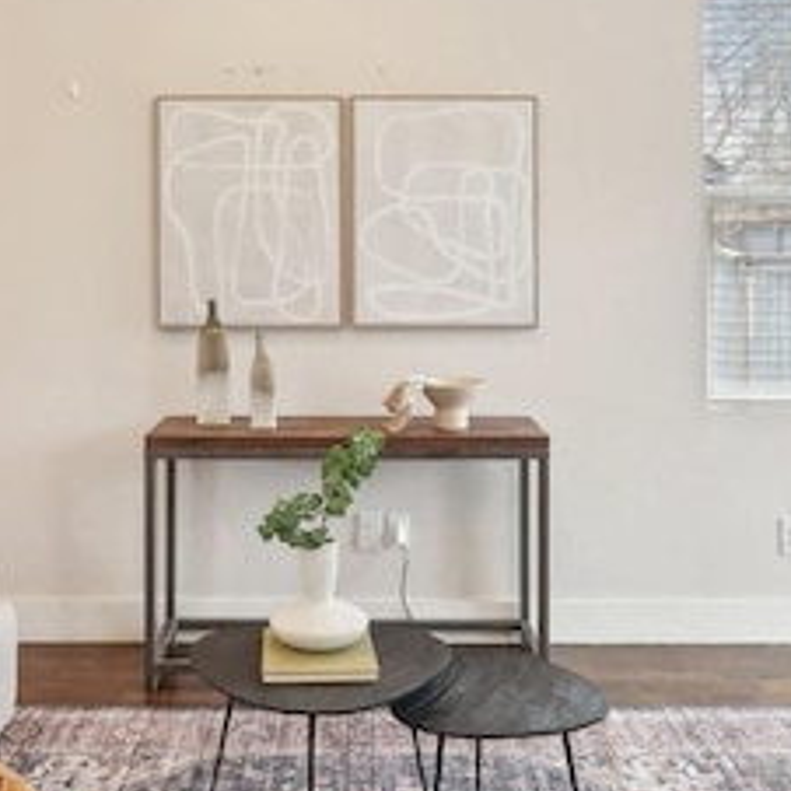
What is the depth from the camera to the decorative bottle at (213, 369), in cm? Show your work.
Opposite edges: (214, 298), (213, 425)
Physical size parallel to the image plane ≈ 38.9 cm
Size in the image = √((214 - 213)² + (425 - 298)²) = 127 px
Focal length ≈ 1100 px
Depth = focal length · physical size / size in the image = 1100 · 38.9 / 127 = 336.9 cm
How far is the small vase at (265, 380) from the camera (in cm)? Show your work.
Opposite edges: (259, 332), (264, 429)
Physical size parallel to the image plane ≈ 29.4 cm
Size in the image = √((264 - 259)² + (429 - 332)²) = 97 px
Depth = focal length · physical size / size in the image = 1100 · 29.4 / 97 = 333.4 cm
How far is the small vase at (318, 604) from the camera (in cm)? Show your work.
Opposite edges: (326, 542), (325, 653)
Physical size parallel to the image plane ≈ 22.9 cm
Size in the image = √((326 - 325)² + (653 - 542)²) = 111 px
Depth = focal length · physical size / size in the image = 1100 · 22.9 / 111 = 226.9 cm
